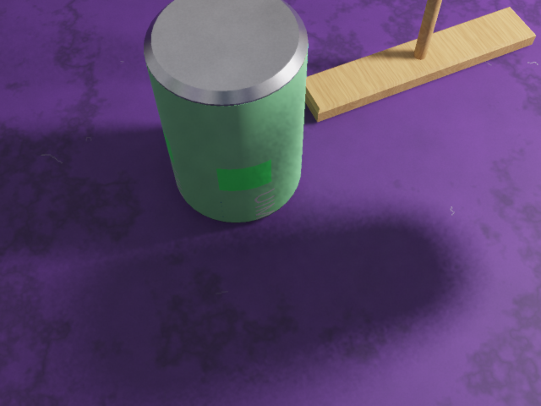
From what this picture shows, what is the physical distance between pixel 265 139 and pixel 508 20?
0.225 m

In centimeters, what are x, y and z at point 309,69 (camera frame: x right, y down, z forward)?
(2.6, -8.8, 41.7)

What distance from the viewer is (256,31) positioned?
28.2 cm

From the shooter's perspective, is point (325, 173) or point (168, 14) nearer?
point (168, 14)

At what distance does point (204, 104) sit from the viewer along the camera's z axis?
267mm

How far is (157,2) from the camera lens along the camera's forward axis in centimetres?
45.1

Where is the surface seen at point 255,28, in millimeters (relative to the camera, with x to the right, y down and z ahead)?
(-7, -78, 283)

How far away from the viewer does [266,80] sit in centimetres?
26.7

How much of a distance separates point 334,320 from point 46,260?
16.0 cm

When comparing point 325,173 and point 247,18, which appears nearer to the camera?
point 247,18

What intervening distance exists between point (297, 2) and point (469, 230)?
0.677ft

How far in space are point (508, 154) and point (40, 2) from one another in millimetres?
336

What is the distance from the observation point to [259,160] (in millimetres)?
306

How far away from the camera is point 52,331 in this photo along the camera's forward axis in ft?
1.070

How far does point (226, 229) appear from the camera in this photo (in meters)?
0.356

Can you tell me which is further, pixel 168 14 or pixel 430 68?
pixel 430 68

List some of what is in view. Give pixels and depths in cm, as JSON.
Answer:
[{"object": "can", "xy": [231, 102], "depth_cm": 26.6}]

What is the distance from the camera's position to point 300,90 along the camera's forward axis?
29.1 cm
